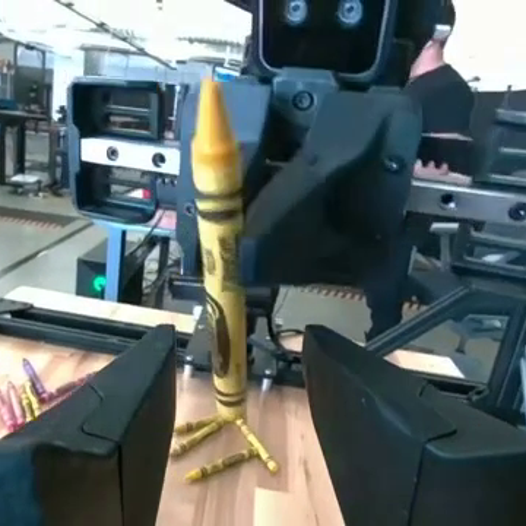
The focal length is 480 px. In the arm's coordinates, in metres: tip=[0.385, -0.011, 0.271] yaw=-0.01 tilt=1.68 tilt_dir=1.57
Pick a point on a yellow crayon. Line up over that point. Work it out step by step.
Yellow crayon: pixel (215, 146)
Where the gripper would land: (246, 349)
Offset right in the picture ≈ -0.013 m
Offset up in the picture ≈ -0.020 m (measured parallel to the ground, though from here the point appears above the landing spot)
Picture right, in the arm's axes = (cos(yaw), sin(yaw)) = (cos(-0.01), sin(-0.01)) = (1.000, -0.010)
Picture up, in the arm's axes = (-sin(yaw), cos(yaw)) = (0.010, 1.000)
Move = offset right × picture right + offset up × picture up = -0.013 × (1.000, -0.010) + (-0.020) × (0.010, 1.000) = (-0.013, -0.020) m
Target = tip + move = (0.385, -0.011) + (-0.013, -0.020) = (0.372, -0.031) m
Distance to move = √((-0.013)² + (-0.020)²) = 0.024 m
Lined up before moving (within 0.02 m)? 0.024 ≥ 0.02, so no
